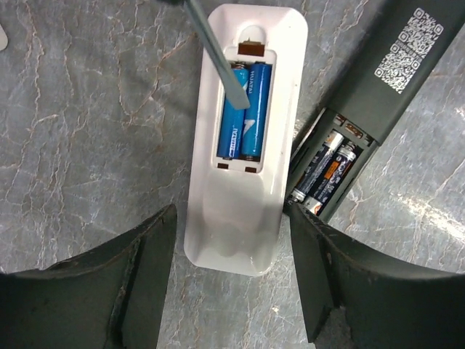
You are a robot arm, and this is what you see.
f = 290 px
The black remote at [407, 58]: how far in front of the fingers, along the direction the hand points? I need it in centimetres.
6.2
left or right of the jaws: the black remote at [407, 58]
right
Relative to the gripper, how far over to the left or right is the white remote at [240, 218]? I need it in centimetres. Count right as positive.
+0.4
